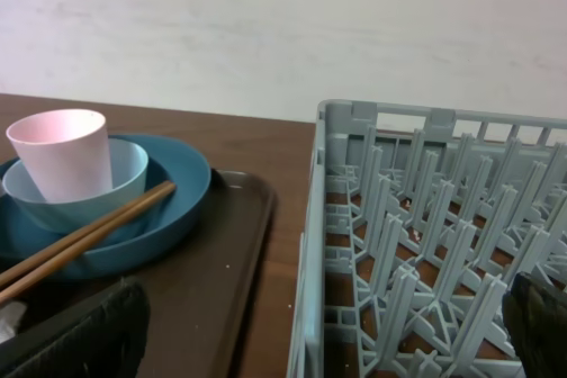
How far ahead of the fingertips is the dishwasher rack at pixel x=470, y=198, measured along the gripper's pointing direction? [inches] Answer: 10.9 inches
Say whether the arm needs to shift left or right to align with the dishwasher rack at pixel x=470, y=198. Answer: Right
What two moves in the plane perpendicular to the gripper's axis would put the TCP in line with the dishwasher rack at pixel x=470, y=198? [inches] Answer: Right: 6.3 inches / down: 4.6 inches
